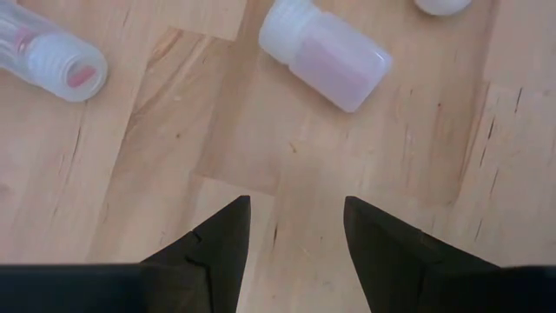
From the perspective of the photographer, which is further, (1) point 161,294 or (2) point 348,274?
(2) point 348,274

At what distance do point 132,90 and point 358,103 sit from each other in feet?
0.416

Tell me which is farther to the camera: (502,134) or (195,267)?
(502,134)

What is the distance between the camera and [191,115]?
6.25 inches

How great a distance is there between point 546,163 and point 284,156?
138 millimetres

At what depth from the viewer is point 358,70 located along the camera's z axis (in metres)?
0.132

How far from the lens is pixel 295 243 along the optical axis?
149mm

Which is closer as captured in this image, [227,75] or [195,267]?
[195,267]

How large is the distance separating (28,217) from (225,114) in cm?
12.8

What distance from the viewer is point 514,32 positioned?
0.154 meters

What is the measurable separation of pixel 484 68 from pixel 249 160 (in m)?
0.139

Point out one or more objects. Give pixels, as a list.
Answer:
- clear vial [324,63]

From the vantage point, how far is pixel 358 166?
0.497ft

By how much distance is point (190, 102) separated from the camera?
0.160 m

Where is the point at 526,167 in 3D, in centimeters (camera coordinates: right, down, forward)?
(13.3, 0.5, 14.7)

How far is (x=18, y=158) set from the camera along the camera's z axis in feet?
0.533

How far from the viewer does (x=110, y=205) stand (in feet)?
0.514

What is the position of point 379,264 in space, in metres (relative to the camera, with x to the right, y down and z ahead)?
(0.029, 0.030, 0.079)
